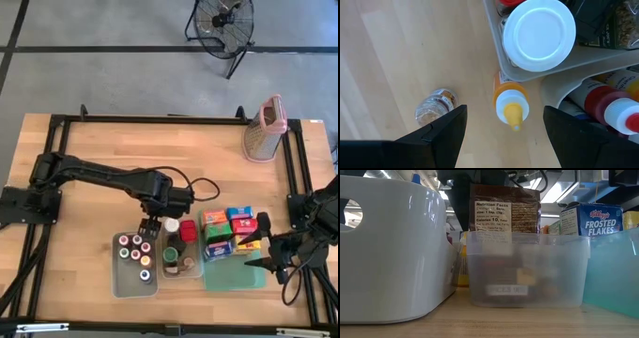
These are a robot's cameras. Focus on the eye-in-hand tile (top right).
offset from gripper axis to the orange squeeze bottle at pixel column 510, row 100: 0.2 in to the right / 0.1 in up
